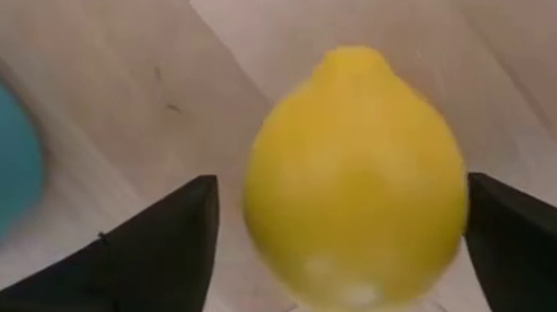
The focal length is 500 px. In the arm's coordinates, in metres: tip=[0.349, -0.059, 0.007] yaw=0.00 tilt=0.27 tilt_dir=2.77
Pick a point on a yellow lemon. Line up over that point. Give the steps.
Yellow lemon: at (355, 187)
Spot straight below the gripper: (338, 193)
Offset right in the picture ≈ 0.006 m
Offset up in the picture ≈ 0.011 m
Picture right, in the arm's axes = (cos(yaw), sin(yaw)) = (cos(0.00), sin(0.00)) = (1.000, 0.000)
Picture up, in the arm's axes = (-sin(yaw), cos(yaw)) = (0.000, 1.000)
Move = offset right × picture right + offset up × picture up = 0.006 × (1.000, 0.000) + 0.011 × (0.000, 1.000) = (0.006, 0.011) m
Target = tip + move = (0.349, -0.059) + (0.006, 0.011) = (0.355, -0.048) m
Length of the move = √(0.006² + 0.011²) = 0.013 m
Lined up before moving (within 0.02 m)? 0.013 < 0.02, so yes
